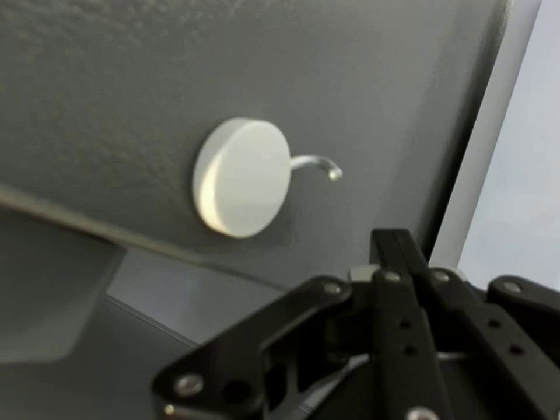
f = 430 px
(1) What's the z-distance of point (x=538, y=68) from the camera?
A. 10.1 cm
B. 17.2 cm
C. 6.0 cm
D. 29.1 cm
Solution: D.
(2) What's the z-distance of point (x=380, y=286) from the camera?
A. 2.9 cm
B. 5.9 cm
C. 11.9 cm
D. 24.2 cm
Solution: C.
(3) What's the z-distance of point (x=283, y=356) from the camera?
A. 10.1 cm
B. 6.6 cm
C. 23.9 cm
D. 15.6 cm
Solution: A.
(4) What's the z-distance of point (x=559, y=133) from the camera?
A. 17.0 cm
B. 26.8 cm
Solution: B.
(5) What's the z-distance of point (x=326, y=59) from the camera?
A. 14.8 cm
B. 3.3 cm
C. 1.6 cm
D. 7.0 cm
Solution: A.
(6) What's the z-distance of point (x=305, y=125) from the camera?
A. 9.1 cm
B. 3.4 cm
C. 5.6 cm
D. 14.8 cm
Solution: D.
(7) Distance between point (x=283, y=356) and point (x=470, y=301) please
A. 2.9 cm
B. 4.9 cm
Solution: B.
